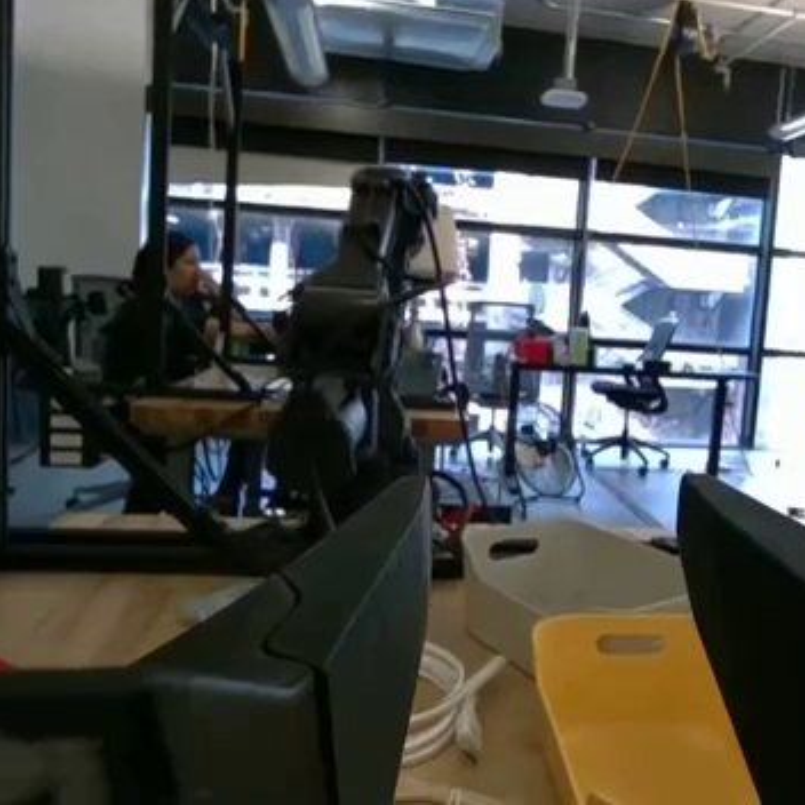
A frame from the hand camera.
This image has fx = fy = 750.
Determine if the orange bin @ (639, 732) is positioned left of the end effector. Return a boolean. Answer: false
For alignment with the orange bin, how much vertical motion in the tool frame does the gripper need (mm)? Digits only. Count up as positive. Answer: -327
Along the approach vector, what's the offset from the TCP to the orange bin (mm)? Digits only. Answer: 281
